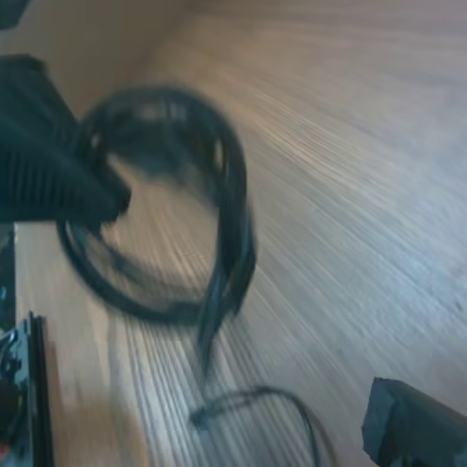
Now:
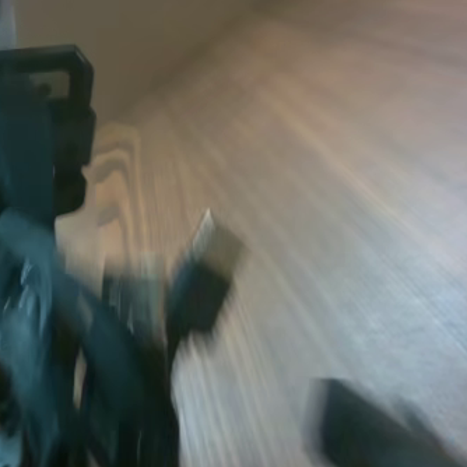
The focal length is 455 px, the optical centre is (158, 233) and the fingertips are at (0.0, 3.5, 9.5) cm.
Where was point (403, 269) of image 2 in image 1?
[342, 219]
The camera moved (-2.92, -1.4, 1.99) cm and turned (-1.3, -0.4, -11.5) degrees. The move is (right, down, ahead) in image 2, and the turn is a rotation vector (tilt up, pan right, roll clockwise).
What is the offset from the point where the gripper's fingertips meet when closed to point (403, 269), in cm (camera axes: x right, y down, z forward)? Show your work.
Same point in image 1: (342, 219)
Lens distortion: small
Corrected for the turn = (342, 219) rotated by (1.3, 0.4, 11.5) degrees = (346, 246)
Disparity in x = 346 - 403 = -57 px
Pixels from centre = 346 - 158 = 188 px
Depth = (focal length · move right - pixels from centre · move ahead) / disparity = (455 · (-2.92) - 188 · 1.99) / (-57) = (-1328.6 - 374.12) / (-57) = -1702.72 / (-57) = 29.9 cm
Right of the camera ≈ 16.3 cm
Down from the camera ≈ 2.3 cm
From the fingertips = (right, down, depth) - fingertips = (16.3, 2.3, 29.9) - (0.0, 3.5, 9.5) = (16.3, -1.2, 20.4) cm
Would closing now pinch that exact spot? no
